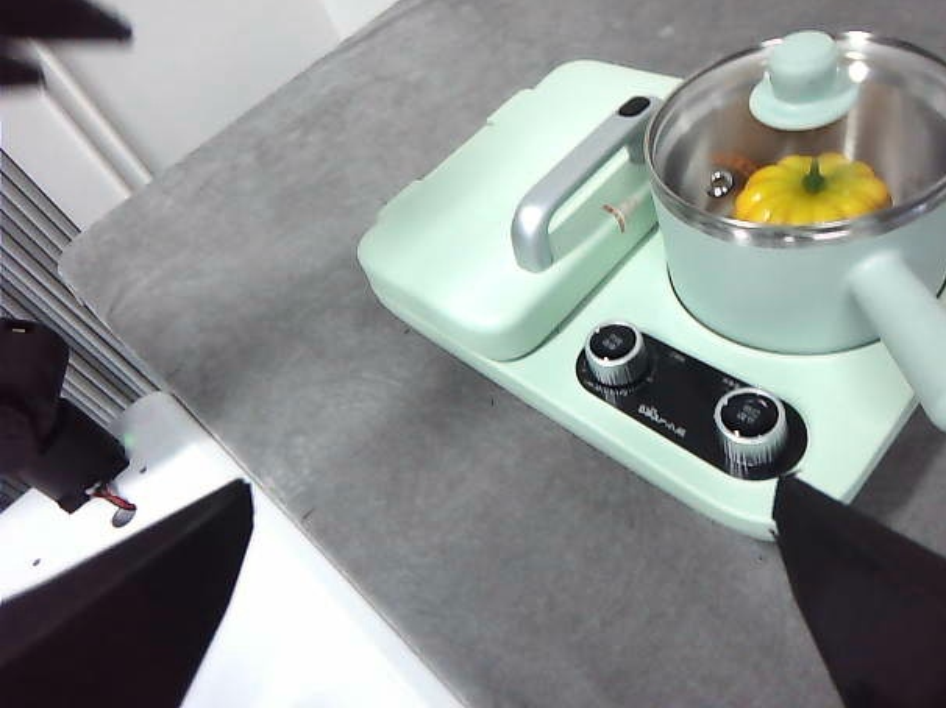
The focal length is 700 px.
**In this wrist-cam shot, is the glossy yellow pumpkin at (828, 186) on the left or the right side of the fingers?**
right

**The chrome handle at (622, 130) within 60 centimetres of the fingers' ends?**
yes

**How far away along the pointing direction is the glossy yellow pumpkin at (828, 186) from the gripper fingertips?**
27.1 centimetres

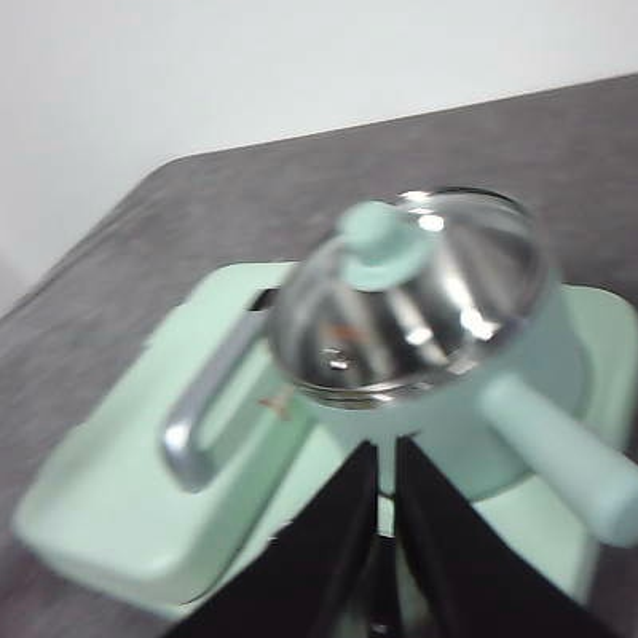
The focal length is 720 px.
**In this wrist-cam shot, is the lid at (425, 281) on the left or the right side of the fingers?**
right

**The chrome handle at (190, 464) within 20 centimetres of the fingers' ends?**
no

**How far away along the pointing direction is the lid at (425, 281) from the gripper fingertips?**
22.7 centimetres

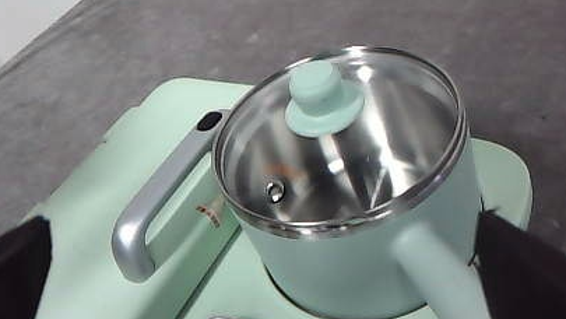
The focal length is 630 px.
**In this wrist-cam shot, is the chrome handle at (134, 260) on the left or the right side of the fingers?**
left

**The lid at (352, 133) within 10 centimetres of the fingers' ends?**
no

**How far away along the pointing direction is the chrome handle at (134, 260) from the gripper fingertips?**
23.8 centimetres

